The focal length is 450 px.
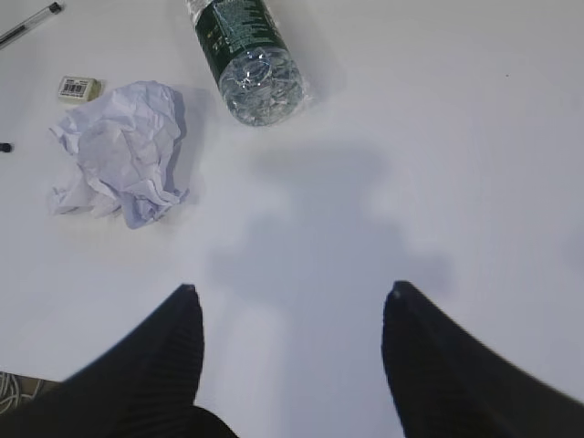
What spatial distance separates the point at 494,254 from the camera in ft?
0.965

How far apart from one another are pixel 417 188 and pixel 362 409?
15.1 cm

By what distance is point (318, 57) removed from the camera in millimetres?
364

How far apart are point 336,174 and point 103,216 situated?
188mm

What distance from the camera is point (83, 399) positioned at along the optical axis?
69mm

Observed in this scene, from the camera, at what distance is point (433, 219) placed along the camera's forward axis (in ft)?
1.011

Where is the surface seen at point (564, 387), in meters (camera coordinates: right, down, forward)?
(0.160, 0.109, 0.266)

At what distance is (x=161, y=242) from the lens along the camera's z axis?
34.8 cm

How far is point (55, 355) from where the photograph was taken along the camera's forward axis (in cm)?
34.1

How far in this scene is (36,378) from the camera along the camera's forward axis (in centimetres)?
34.1

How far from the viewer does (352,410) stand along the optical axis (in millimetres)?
287

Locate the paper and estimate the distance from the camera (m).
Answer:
(123,151), 0.318 m

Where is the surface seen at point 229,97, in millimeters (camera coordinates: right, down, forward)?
(-46, -75, 319)

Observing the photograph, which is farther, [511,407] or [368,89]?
[368,89]

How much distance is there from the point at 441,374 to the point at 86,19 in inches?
18.25

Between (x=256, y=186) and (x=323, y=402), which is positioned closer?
(x=323, y=402)

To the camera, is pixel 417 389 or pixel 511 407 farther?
pixel 417 389

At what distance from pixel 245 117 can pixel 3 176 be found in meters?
0.234
